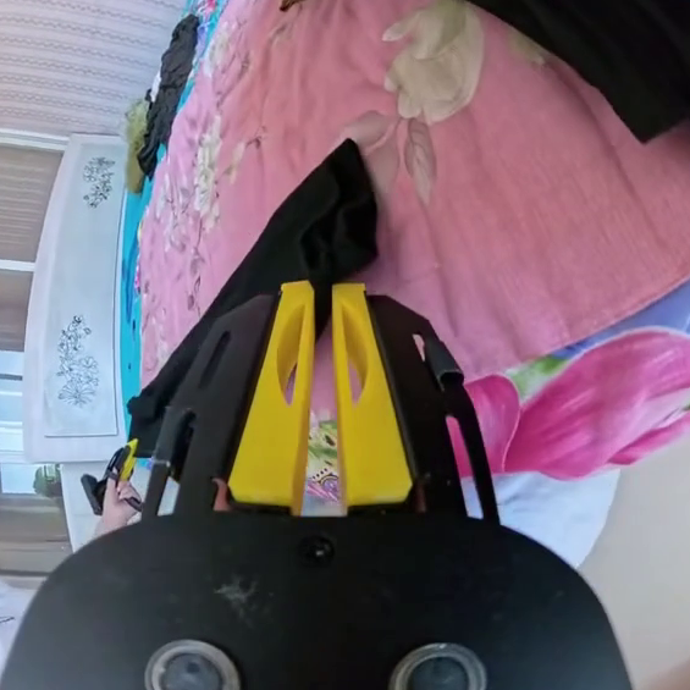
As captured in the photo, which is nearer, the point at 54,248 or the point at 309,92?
the point at 309,92

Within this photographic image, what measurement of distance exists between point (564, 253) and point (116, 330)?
1854 mm

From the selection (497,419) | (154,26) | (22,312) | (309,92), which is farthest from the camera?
(22,312)

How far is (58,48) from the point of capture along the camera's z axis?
987mm

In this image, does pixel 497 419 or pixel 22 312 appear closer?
pixel 497 419

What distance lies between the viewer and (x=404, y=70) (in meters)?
0.176

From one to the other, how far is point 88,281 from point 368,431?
197.0 centimetres

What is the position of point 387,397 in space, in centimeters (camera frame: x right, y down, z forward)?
(1.0, 1.3, 8.2)

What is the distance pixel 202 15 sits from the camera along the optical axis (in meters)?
0.728

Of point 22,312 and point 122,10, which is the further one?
point 22,312

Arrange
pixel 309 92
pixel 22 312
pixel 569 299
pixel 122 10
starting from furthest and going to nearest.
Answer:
pixel 22 312, pixel 122 10, pixel 309 92, pixel 569 299

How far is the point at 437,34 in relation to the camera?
150 millimetres

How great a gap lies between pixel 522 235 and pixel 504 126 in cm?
5.5

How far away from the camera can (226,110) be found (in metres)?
0.442

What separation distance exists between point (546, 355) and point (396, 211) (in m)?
0.121

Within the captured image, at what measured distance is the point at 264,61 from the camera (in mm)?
338

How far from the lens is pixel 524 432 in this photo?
0.555 feet

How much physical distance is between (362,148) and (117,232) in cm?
198.7

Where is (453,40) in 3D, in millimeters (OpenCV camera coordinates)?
(69, -172, 143)

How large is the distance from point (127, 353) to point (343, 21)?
156.8 centimetres

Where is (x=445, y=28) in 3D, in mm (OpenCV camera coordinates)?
(67, -186, 145)

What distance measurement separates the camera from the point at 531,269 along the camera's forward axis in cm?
14.6

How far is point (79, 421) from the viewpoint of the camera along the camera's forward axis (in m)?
1.297
